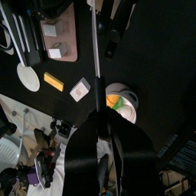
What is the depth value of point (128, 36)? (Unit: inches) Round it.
11 in

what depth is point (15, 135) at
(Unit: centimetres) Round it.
219 cm

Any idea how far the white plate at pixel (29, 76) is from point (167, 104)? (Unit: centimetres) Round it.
50 cm

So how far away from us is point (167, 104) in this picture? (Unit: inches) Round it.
13 in

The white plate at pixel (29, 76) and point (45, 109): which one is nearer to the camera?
the white plate at pixel (29, 76)

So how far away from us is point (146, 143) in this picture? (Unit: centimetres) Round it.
7 cm

